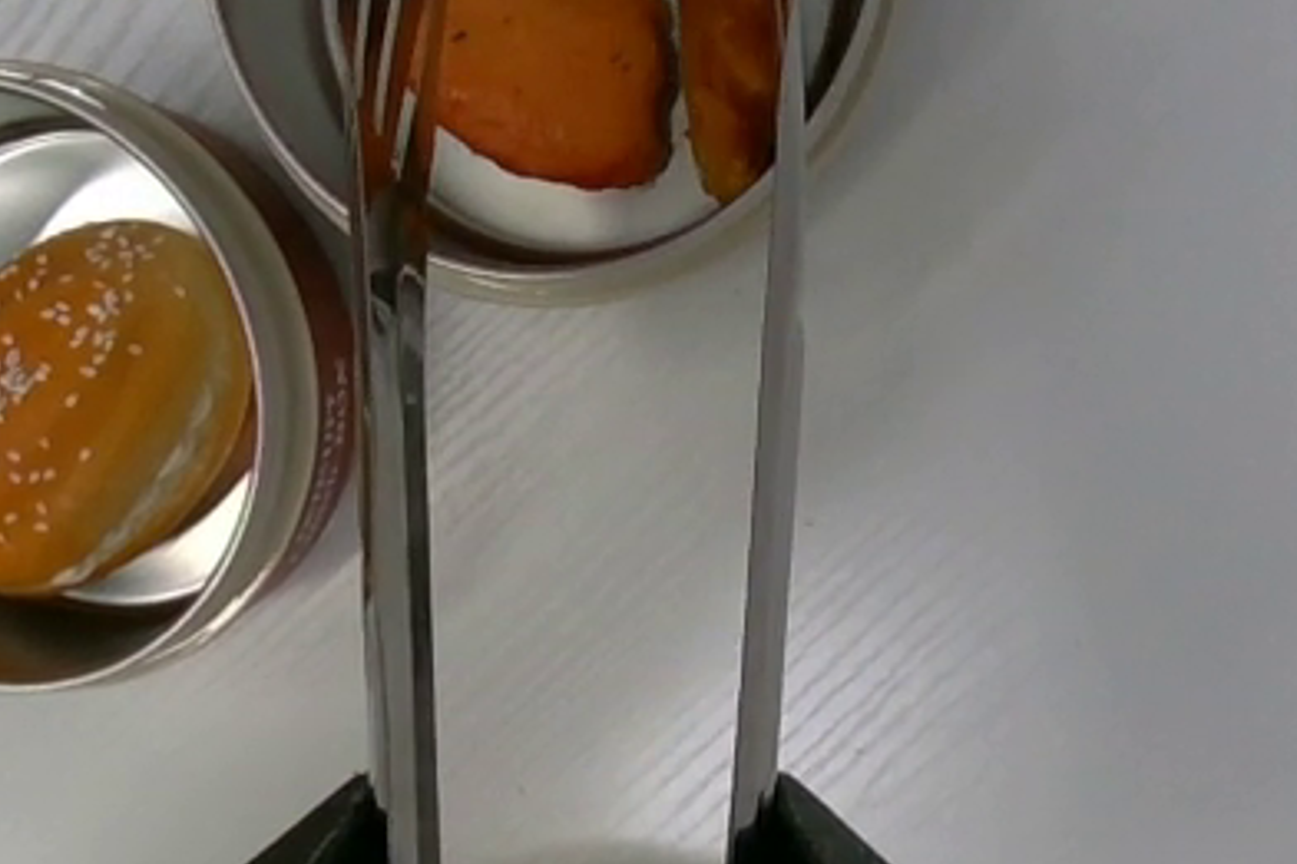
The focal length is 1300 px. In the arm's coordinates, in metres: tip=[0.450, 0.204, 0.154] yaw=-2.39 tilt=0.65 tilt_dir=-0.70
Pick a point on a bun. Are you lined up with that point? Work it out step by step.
Bun: pixel (77, 408)
Spot straight below the gripper: (635, 574)
Offset right in the image ≈ -0.095 m
Offset up in the image ≈ 0.037 m
Image right, in the arm's axes = (cos(yaw), sin(yaw)) = (cos(-2.39), sin(-2.39)) = (-0.731, -0.683)
Image up, in the arm's axes = (-sin(yaw), cos(yaw)) = (0.683, -0.731)
Move = offset right * image right + offset up * image up = -0.095 * (-0.731, -0.683) + 0.037 * (0.683, -0.731) = (0.095, 0.038) m
New position = tip + move = (0.450, 0.204) + (0.095, 0.038) = (0.545, 0.242) m
Length of the move = sqrt(0.095^2 + 0.038^2) = 0.102 m
Lined up (within 0.02 m)? 0.102 >= 0.02, so no
